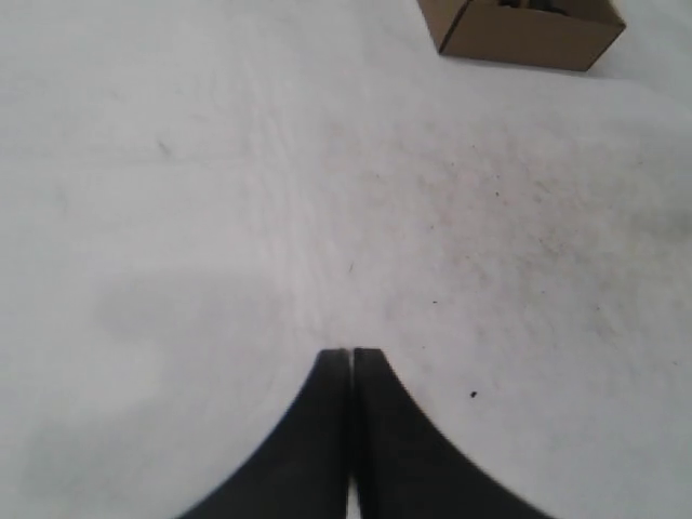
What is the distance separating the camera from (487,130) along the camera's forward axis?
399mm

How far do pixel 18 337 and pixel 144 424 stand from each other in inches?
2.52

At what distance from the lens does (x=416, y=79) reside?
1.324 feet

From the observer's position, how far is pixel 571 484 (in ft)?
0.89

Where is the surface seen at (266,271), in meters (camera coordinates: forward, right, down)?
(0.279, -0.042, 0.019)

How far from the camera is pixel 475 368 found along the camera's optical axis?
288mm

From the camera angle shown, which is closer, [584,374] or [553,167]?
[584,374]

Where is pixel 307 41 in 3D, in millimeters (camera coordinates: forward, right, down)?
(385, -28, -140)

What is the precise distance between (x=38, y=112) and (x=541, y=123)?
347 mm

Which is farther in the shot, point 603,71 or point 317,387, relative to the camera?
point 603,71

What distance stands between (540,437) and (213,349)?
17.3 cm

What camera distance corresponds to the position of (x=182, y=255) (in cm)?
26.9

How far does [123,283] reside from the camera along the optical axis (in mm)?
252

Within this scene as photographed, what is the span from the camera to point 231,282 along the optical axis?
0.27 metres

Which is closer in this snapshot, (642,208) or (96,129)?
(96,129)

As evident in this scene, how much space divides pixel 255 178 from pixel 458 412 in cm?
16.8

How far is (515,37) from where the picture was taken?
42.4 centimetres

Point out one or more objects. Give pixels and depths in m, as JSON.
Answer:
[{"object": "box", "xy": [524, 32], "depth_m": 0.421}]
